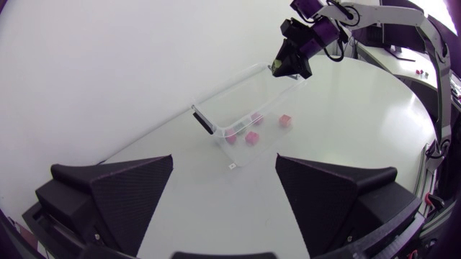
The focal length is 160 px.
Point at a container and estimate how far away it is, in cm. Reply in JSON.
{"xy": [252, 118], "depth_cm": 33.2}
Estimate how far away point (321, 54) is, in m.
1.075
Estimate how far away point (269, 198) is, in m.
0.350
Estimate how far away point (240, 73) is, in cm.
49.6
